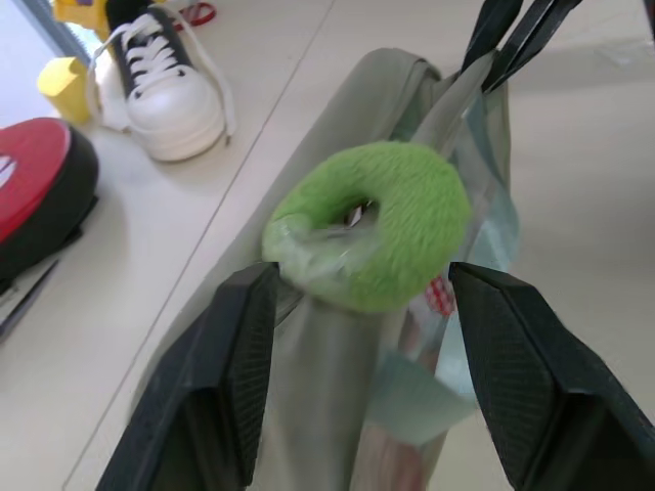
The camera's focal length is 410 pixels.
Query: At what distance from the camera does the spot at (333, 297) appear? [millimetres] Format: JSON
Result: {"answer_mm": 103}
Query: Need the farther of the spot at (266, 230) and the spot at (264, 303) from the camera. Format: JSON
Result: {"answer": "spot at (266, 230)"}
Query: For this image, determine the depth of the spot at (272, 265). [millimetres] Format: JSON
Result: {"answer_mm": 102}
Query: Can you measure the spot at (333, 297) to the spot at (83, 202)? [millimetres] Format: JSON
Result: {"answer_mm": 406}
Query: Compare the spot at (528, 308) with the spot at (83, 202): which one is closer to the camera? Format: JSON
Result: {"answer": "spot at (528, 308)"}
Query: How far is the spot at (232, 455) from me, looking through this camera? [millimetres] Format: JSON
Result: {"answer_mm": 67}
